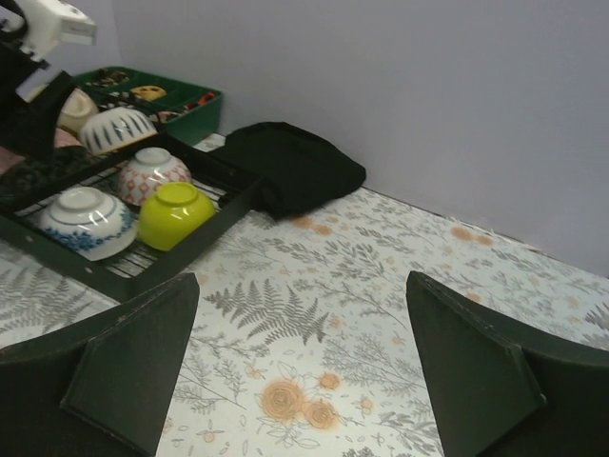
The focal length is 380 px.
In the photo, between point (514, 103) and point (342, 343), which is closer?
point (342, 343)

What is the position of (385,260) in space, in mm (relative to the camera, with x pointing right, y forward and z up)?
(125, 577, -42)

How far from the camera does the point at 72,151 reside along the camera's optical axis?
505 mm

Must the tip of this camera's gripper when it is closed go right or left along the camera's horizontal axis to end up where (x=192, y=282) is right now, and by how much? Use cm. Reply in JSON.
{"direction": "left", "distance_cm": 4.1}

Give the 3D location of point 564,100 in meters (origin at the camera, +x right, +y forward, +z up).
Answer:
(0.393, 0.559, 0.200)

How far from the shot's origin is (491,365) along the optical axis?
0.081 m

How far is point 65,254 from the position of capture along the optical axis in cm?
40.4

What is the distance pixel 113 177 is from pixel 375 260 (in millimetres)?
455

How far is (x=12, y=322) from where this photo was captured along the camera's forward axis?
40.4cm

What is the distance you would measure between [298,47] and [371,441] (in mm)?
660

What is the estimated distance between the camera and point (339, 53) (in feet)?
2.228

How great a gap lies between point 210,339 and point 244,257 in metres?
0.145

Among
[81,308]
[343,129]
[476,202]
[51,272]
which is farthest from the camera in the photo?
[343,129]

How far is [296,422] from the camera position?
36.2 centimetres

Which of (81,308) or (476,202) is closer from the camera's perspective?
(81,308)

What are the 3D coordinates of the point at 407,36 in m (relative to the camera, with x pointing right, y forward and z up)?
(0.171, 0.614, 0.325)

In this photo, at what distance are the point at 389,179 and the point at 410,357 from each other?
0.407 m

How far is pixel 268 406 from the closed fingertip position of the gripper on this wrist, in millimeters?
272

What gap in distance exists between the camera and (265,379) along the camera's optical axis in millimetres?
394

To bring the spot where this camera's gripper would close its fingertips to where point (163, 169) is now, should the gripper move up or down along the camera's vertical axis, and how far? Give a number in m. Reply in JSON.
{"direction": "up", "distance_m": 0.113}

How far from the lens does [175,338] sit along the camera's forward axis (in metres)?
0.124

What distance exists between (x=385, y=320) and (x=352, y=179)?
32.0 cm

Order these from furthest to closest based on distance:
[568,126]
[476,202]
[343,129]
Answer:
[343,129]
[476,202]
[568,126]

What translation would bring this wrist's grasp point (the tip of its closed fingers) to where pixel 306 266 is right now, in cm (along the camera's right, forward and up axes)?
(0.4, 39.3, -2.9)

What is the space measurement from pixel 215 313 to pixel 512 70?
56.5 cm

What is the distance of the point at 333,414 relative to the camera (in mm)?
373

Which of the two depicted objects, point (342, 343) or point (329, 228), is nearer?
point (342, 343)
